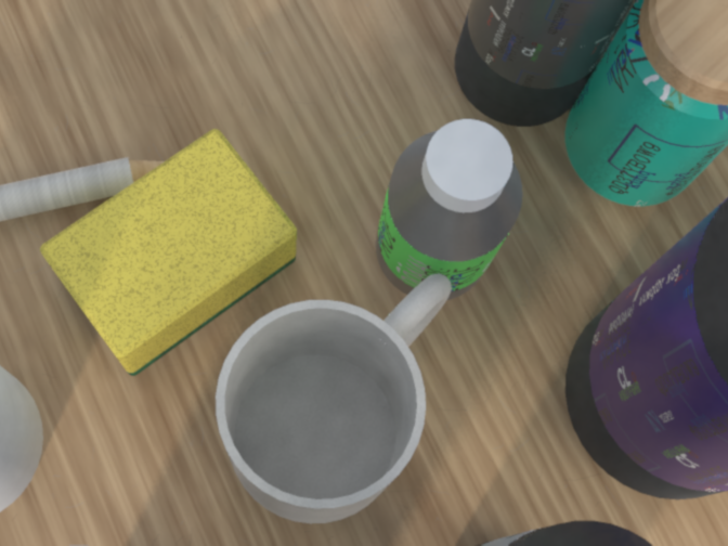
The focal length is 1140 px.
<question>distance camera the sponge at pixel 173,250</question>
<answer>It's roughly 0.441m from the lens.</answer>
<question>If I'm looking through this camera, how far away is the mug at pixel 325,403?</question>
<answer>Approximately 0.465m.</answer>
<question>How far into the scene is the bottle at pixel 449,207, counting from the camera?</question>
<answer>Somewhere near 0.400m.</answer>
